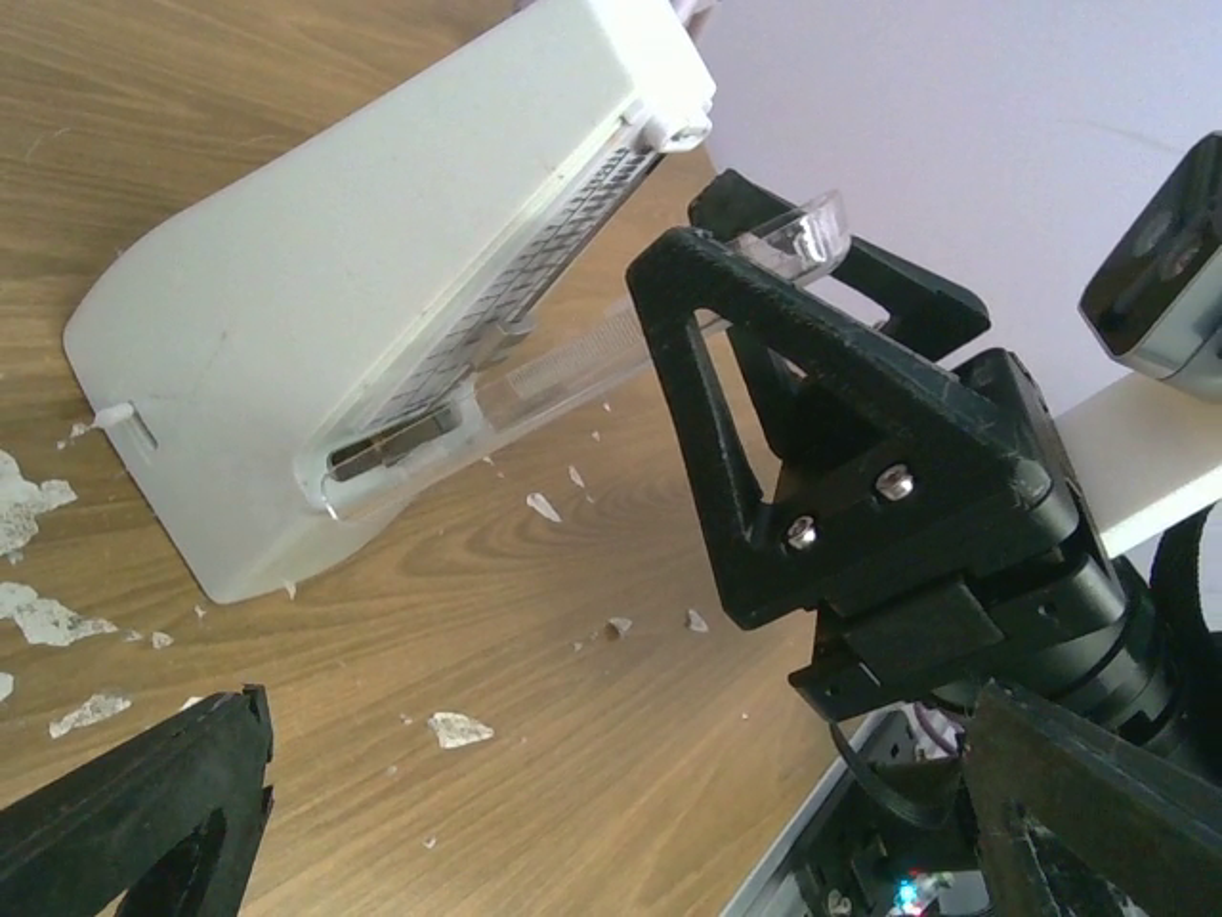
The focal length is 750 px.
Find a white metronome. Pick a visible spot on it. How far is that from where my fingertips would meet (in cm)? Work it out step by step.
Where the fingertips would meet: at (614, 735), depth ≈ 9.5 cm
White metronome: at (294, 335), depth ≈ 18.9 cm
Forward = object depth - fingertip depth = 18.9 - 9.5 = 9.4 cm
Right of the fingertips ≈ -8.0 cm
Down from the fingertips ≈ -6.7 cm
Distance = √(forward² + right² + down²) = √(9.4² + (-8.0)² + (-6.7)²) = 14.0 cm
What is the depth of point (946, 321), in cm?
18.9
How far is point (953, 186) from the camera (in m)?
0.657
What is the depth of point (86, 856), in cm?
6.5
